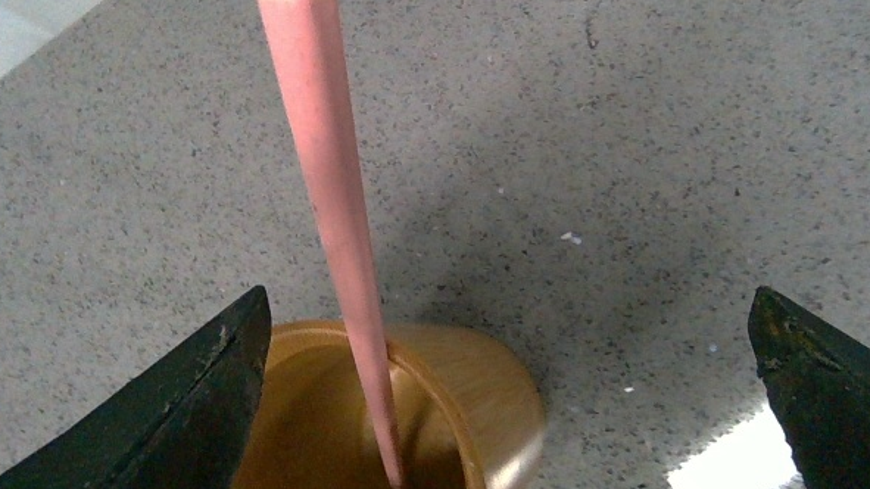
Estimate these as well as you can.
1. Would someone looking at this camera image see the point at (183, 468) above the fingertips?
No.
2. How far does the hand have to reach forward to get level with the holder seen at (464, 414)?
Approximately 0.6 cm.
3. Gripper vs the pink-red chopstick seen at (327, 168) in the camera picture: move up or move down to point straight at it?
Nudge it up.
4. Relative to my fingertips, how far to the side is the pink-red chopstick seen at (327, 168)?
About 2.3 cm to the left, I think.
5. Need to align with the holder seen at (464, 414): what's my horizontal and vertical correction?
Approximately 0.5 cm to the left and 3.8 cm down.
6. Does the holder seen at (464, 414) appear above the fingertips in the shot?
No.
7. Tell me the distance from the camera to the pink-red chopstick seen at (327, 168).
The pink-red chopstick seen at (327, 168) sits about 7.3 cm away.
